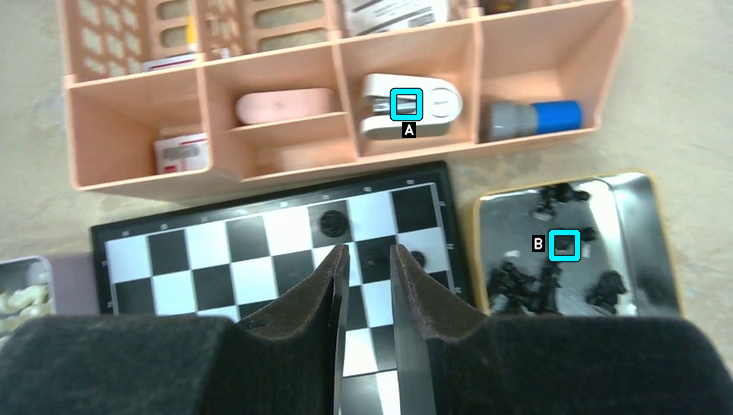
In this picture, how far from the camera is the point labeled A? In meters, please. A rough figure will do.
Approximately 0.24 m.

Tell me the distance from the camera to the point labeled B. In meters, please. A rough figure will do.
Approximately 0.27 m.

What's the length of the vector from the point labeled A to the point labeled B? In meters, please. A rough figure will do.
Approximately 0.15 m.

